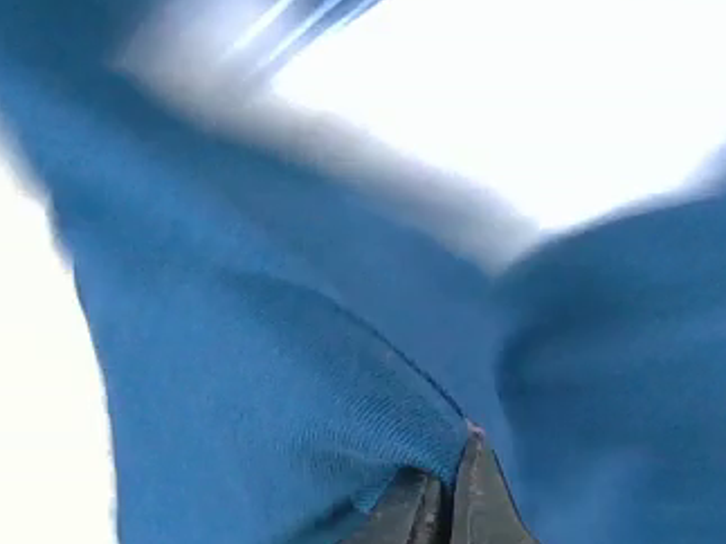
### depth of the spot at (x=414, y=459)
13.3 centimetres

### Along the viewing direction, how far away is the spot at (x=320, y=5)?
21.8 centimetres

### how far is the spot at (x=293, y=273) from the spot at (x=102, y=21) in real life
7.3 centimetres

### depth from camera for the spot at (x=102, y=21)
22.2 centimetres

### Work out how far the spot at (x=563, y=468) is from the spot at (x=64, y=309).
14.7 centimetres

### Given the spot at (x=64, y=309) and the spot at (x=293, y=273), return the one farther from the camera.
The spot at (x=64, y=309)

